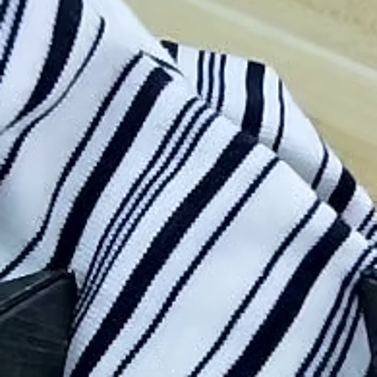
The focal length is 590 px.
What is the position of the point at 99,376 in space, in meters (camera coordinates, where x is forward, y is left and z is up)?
(0.088, 0.014, -0.029)

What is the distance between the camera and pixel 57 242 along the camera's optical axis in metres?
0.100

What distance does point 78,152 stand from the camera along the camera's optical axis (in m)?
0.107

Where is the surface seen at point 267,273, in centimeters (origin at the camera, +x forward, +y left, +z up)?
(9.8, -1.3, -1.4)

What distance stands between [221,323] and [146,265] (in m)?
0.016

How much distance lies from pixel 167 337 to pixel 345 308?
30 millimetres

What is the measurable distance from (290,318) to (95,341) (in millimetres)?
31

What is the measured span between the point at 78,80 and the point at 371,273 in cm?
6.2

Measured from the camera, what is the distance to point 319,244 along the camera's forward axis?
0.101 metres

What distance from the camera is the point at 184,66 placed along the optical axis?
4.83 inches

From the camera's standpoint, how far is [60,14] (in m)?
0.108

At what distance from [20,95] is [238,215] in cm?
4.3

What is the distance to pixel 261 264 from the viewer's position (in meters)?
0.098

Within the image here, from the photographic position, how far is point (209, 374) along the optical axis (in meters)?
0.087

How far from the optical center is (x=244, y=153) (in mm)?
109

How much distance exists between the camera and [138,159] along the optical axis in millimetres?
107

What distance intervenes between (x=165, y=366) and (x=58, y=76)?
0.054 m

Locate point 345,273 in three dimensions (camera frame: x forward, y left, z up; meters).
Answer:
(0.099, -0.027, -0.015)
